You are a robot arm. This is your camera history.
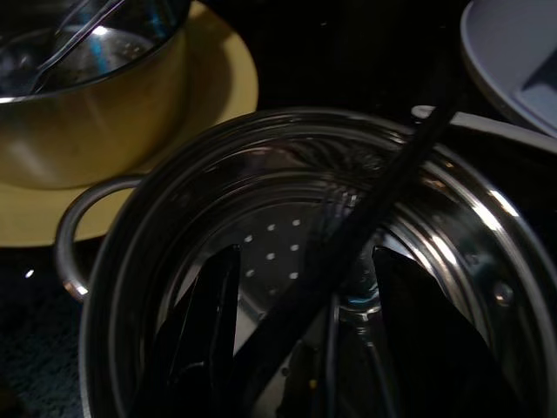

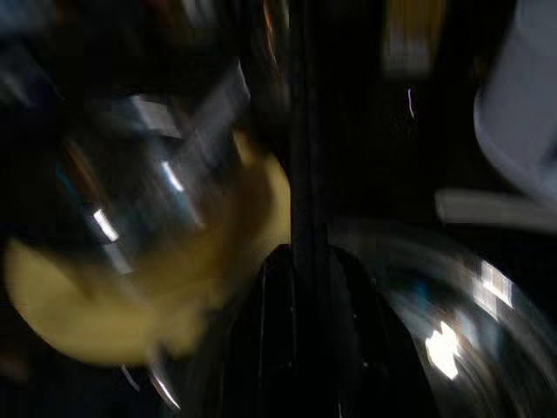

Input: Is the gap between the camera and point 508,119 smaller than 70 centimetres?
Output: yes
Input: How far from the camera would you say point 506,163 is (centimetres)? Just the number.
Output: 28
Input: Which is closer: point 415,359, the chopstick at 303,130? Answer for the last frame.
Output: point 415,359
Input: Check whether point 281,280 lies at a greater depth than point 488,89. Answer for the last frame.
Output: no
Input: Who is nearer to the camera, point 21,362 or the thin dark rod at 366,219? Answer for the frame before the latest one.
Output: thin dark rod at 366,219
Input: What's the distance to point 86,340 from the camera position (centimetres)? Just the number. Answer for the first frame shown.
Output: 9
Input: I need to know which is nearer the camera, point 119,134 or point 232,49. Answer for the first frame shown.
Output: point 119,134
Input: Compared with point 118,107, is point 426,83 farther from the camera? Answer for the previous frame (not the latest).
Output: yes
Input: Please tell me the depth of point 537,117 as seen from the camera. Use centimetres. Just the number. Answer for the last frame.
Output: 26
